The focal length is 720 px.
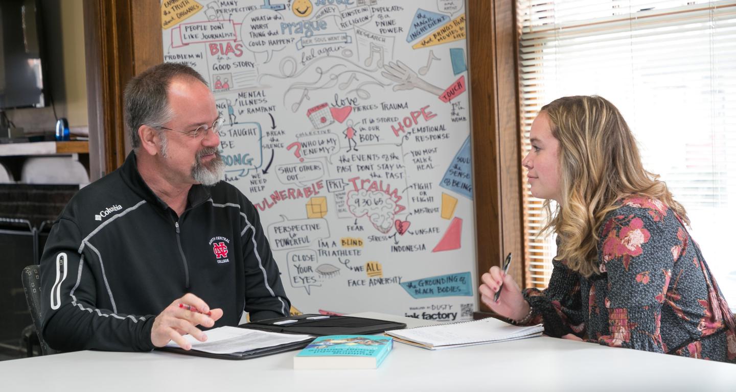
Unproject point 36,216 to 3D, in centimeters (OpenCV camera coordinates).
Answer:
(-205, 13, 443)

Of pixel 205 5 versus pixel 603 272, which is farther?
pixel 205 5

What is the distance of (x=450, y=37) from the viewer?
10.5 ft

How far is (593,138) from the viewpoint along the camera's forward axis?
1.88 m

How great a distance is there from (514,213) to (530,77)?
600mm

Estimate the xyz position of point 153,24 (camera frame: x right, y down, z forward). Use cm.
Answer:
(-101, -81, 338)

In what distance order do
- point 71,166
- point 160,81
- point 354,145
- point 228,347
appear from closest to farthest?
1. point 228,347
2. point 160,81
3. point 354,145
4. point 71,166

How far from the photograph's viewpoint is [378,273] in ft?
10.8

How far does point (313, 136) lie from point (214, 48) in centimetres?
63

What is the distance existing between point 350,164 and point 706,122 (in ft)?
4.86

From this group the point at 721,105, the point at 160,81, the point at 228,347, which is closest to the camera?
the point at 228,347

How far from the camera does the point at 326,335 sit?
1762 mm

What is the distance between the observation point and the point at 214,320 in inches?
62.1

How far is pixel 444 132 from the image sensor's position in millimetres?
3201

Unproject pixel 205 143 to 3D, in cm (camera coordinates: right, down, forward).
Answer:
(-51, -17, 226)

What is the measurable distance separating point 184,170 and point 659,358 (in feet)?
4.72

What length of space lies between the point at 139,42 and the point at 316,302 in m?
1.48

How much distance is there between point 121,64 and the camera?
346 centimetres

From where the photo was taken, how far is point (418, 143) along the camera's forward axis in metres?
3.23

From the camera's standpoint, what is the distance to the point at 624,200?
1760 millimetres

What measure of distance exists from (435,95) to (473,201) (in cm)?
51

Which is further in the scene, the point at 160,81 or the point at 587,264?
the point at 160,81

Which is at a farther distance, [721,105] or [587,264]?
[721,105]
